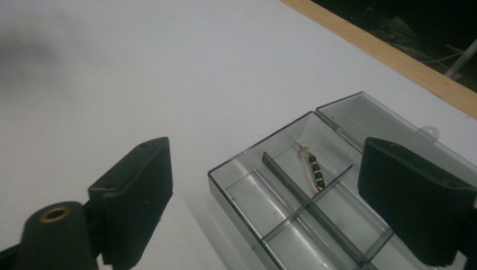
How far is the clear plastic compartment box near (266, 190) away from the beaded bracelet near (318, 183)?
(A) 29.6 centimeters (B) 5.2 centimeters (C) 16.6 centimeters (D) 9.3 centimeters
(B) 5.2 centimeters
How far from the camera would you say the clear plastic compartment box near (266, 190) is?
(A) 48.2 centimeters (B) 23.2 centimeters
(B) 23.2 centimeters
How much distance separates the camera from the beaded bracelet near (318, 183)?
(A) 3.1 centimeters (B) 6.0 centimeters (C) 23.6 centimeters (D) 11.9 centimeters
(C) 23.6 centimeters
